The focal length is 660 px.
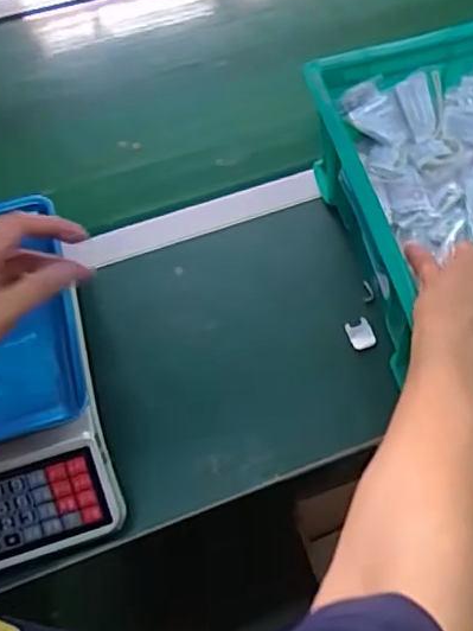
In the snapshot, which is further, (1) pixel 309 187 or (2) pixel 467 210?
(1) pixel 309 187

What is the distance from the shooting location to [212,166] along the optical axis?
2.844ft

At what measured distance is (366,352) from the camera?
718 mm

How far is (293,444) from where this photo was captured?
686 mm

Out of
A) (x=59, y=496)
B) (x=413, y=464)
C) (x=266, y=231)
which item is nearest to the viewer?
(x=413, y=464)

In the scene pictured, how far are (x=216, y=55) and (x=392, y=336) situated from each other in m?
0.526

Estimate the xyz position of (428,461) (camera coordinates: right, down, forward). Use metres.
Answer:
(0.106, 0.080, 0.355)

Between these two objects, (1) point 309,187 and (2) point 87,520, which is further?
(1) point 309,187

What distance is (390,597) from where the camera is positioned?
0.932 feet

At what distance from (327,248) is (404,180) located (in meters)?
0.131

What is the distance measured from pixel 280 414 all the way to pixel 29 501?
0.245 metres

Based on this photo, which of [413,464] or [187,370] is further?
[187,370]

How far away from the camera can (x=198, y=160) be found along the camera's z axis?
0.877 meters

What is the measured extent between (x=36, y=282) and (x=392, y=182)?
1.309 feet

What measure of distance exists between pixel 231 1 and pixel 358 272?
58.0 cm

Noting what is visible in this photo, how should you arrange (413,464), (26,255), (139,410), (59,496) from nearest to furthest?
(413,464), (26,255), (59,496), (139,410)

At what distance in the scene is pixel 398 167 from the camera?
70.8 centimetres

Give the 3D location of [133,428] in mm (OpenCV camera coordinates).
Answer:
(-100, 114, 718)

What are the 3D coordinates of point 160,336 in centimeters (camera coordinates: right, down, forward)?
(-7.9, 2.1, 77.0)

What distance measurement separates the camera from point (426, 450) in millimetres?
366

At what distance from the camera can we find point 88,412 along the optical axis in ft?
2.094

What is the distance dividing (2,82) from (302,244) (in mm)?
538

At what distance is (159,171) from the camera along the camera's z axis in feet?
2.881
